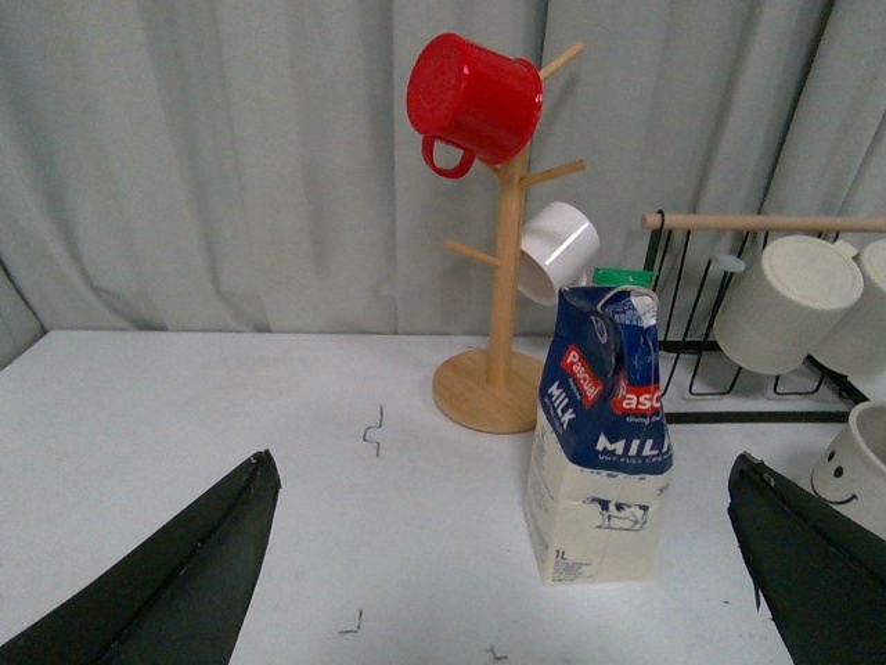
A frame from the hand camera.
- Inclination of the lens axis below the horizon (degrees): 31
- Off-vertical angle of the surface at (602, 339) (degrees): 9
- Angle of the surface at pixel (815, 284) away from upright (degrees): 65
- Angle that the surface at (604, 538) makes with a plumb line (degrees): 3
